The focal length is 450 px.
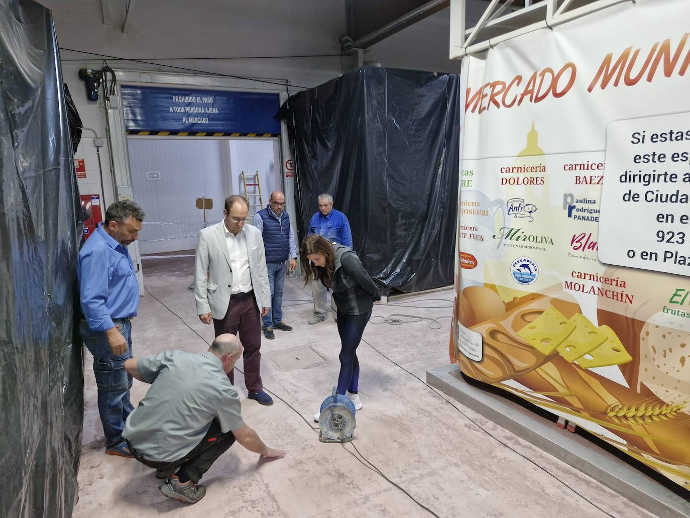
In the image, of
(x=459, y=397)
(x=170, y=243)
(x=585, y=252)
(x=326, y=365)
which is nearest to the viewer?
(x=585, y=252)

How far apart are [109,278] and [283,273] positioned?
2.70m

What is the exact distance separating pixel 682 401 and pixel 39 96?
3.58 m

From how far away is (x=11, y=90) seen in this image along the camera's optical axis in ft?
6.07

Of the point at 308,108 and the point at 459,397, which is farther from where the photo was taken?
the point at 308,108

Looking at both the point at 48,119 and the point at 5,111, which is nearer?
the point at 5,111

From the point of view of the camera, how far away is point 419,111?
5.92 metres

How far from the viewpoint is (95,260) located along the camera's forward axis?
8.23ft

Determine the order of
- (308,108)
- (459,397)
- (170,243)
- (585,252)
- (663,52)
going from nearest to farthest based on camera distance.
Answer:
(663,52)
(585,252)
(459,397)
(308,108)
(170,243)

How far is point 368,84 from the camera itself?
18.4ft

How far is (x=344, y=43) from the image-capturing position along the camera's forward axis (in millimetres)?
7820

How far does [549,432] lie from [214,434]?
2.05 metres

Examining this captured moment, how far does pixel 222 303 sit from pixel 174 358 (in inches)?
37.7

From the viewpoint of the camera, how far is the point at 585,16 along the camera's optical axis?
2.51m

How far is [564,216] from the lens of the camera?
271cm

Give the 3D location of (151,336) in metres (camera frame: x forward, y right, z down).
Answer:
(5.02, -2.14, 0.86)

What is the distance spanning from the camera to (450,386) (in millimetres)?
3527

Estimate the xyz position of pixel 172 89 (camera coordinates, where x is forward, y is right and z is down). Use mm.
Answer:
(6859, -2616, -2566)

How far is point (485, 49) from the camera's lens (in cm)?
310

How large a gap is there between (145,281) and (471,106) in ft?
21.5

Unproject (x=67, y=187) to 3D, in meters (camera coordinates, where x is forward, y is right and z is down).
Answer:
(2.80, -1.72, -0.44)

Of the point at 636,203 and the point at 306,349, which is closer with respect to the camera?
the point at 636,203

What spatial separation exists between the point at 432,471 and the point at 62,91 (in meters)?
3.23
